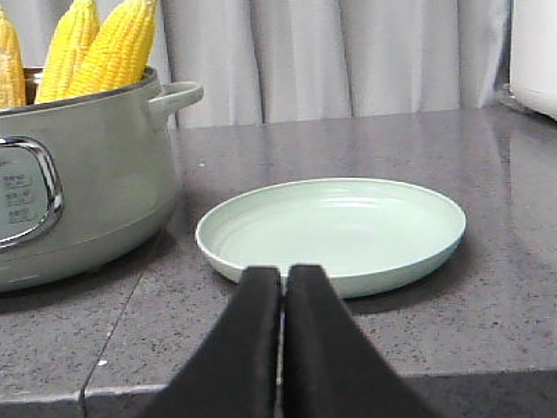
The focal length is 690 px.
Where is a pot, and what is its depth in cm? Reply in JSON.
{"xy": [14, 199], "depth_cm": 44.9}
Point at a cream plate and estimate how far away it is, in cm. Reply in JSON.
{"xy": [378, 233], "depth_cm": 53.5}
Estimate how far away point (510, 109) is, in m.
0.96
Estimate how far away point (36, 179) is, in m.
0.45
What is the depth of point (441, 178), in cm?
68.8
